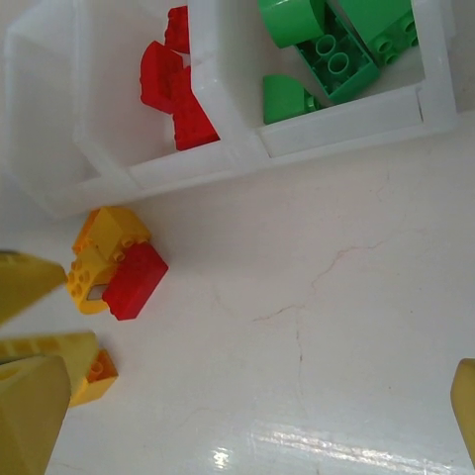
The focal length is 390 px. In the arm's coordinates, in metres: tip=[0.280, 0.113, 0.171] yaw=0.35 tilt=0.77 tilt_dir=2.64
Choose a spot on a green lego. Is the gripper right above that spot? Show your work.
Green lego: at (383, 22)
Spot straight below the gripper: (406, 315)
Offset right in the image ~ 0.000 m
Offset up in the image ~ 0.162 m
Image right, in the arm's axes = (cos(yaw), sin(yaw)) = (cos(0.35), sin(0.35)) = (0.939, 0.343)
Image up, in the arm's axes = (-sin(yaw), cos(yaw)) = (-0.343, 0.939)
Move = offset right * image right + offset up * image up = 0.000 * (0.939, 0.343) + 0.162 * (-0.343, 0.939) = (-0.056, 0.152) m
Goal = tip + move = (0.280, 0.113) + (-0.056, 0.152) = (0.224, 0.265) m
Length of the move = sqrt((-0.056)**2 + 0.152**2) = 0.162 m
Lined up (within 0.02 m)? 0.162 >= 0.02, so no
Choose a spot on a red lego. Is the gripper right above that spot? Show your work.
Red lego: at (142, 271)
Spot straight below the gripper: (406, 315)
Offset right in the image ~ -0.205 m
Offset up in the image ~ 0.025 m
Image right, in the arm's axes = (cos(yaw), sin(yaw)) = (cos(0.35), sin(0.35)) = (0.939, 0.343)
Image up, in the arm's axes = (-sin(yaw), cos(yaw)) = (-0.343, 0.939)
Move = offset right * image right + offset up * image up = -0.205 * (0.939, 0.343) + 0.025 * (-0.343, 0.939) = (-0.201, -0.047) m
Goal = tip + move = (0.280, 0.113) + (-0.201, -0.047) = (0.079, 0.066) m
Length of the move = sqrt((-0.201)**2 + (-0.047)**2) = 0.206 m
Lined up (within 0.02 m)? 0.206 >= 0.02, so no
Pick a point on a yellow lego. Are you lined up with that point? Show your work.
Yellow lego: at (102, 375)
Spot straight below the gripper: (406, 315)
Offset right in the image ~ -0.263 m
Offset up in the image ~ -0.071 m
Image right, in the arm's axes = (cos(yaw), sin(yaw)) = (cos(0.35), sin(0.35)) = (0.939, 0.343)
Image up, in the arm's axes = (-sin(yaw), cos(yaw)) = (-0.343, 0.939)
Move = offset right * image right + offset up * image up = -0.263 * (0.939, 0.343) + (-0.071) * (-0.343, 0.939) = (-0.223, -0.157) m
Goal = tip + move = (0.280, 0.113) + (-0.223, -0.157) = (0.057, -0.044) m
Length of the move = sqrt((-0.223)**2 + (-0.157)**2) = 0.273 m
Lined up (within 0.02 m)? 0.273 >= 0.02, so no
